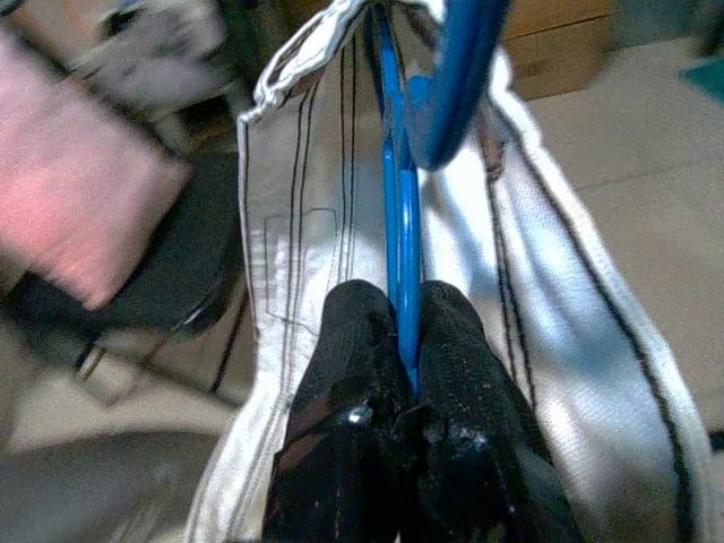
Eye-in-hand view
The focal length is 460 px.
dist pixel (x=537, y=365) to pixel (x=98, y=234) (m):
0.715
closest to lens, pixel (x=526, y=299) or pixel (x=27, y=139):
pixel (x=526, y=299)
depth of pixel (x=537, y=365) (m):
0.095
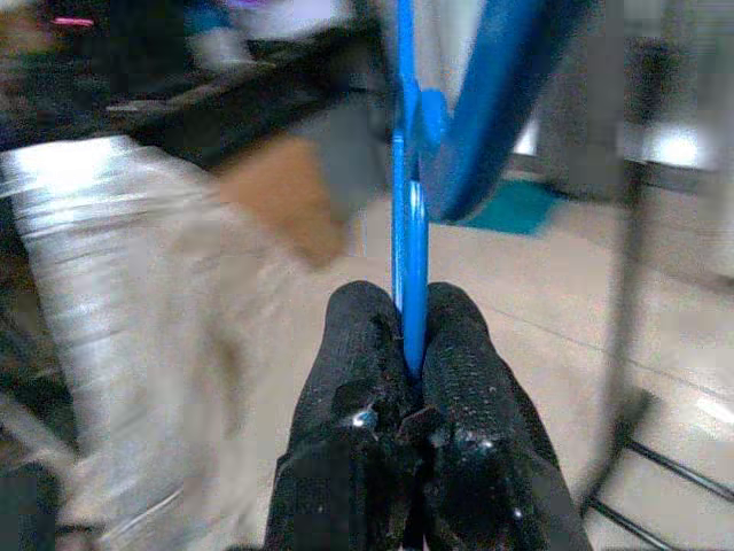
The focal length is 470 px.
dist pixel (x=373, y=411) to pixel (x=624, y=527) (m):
0.908
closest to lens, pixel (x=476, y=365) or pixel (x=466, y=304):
pixel (x=476, y=365)
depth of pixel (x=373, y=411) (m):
0.061
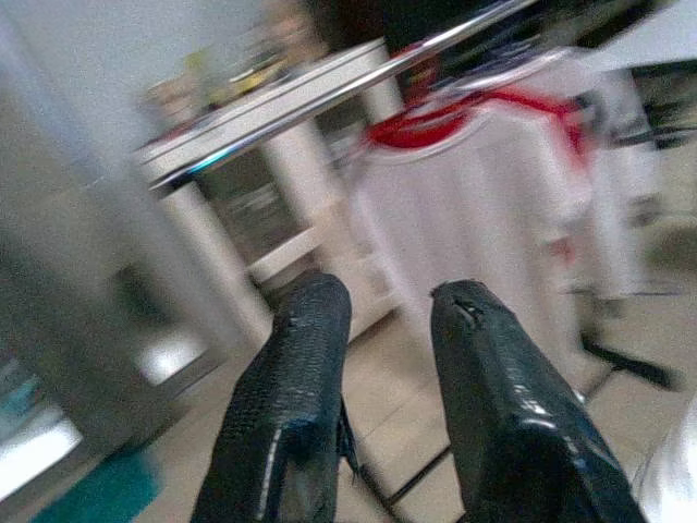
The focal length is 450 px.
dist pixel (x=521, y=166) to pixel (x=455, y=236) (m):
0.161
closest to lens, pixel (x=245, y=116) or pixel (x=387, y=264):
pixel (x=387, y=264)
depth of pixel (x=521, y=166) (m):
0.684
